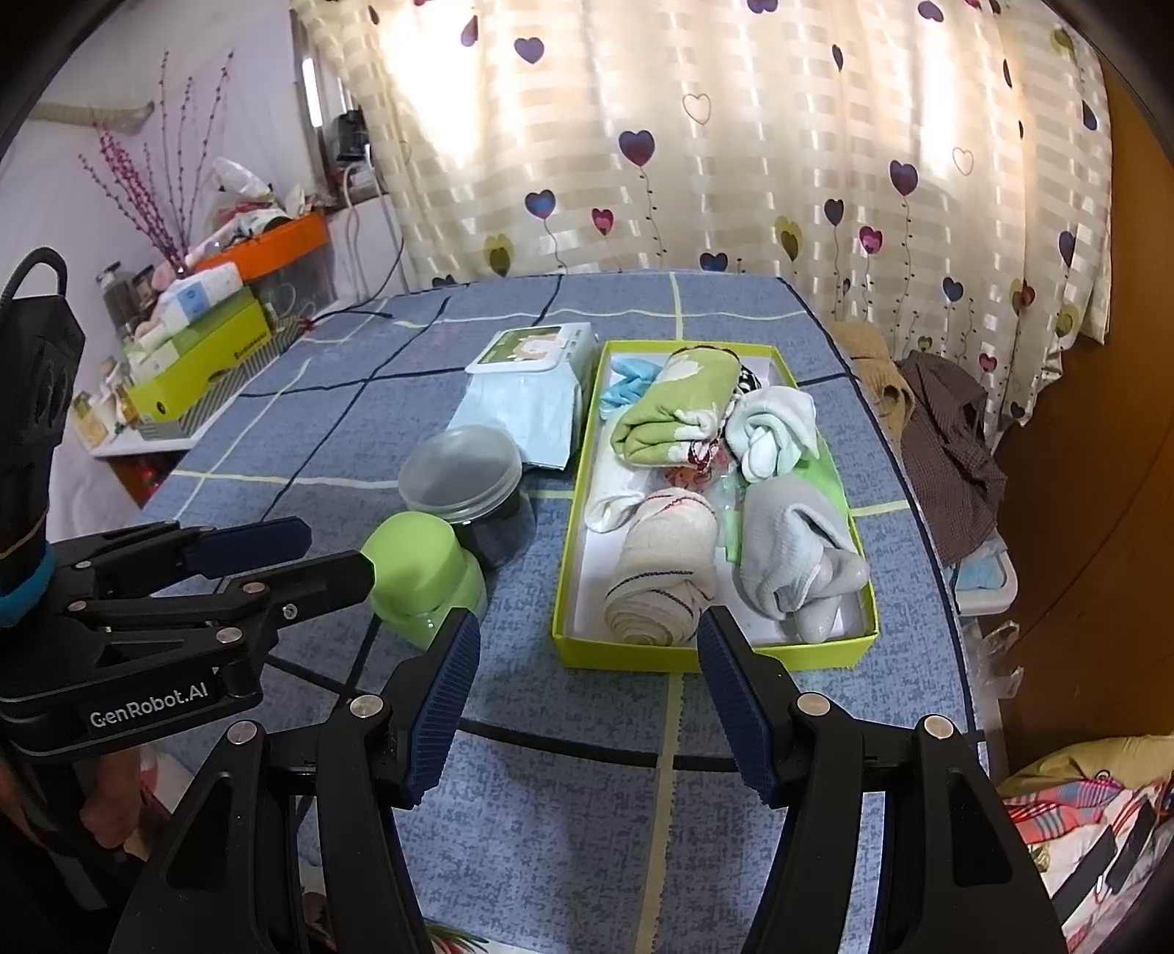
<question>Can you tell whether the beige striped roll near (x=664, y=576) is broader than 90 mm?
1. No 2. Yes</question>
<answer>1</answer>
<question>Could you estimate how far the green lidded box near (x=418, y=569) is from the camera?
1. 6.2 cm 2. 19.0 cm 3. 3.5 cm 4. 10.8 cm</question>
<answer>2</answer>
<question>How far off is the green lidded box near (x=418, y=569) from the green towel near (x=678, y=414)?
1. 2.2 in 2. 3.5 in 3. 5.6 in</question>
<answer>3</answer>
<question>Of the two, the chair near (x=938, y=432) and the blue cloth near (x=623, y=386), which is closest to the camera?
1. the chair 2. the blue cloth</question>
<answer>2</answer>
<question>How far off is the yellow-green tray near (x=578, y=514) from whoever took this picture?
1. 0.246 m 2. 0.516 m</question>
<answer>1</answer>
